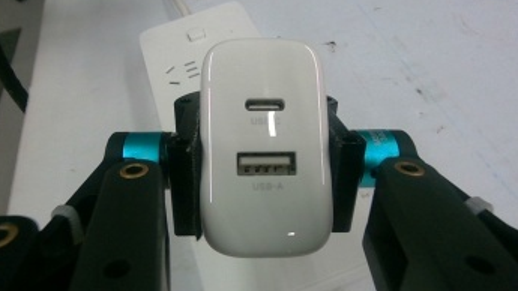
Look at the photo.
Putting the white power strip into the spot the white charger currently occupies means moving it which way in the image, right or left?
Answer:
right
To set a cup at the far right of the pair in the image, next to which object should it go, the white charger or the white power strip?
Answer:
the white charger
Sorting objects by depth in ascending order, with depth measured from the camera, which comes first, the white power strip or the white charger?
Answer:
the white charger
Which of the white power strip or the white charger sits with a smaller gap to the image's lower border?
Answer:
the white charger
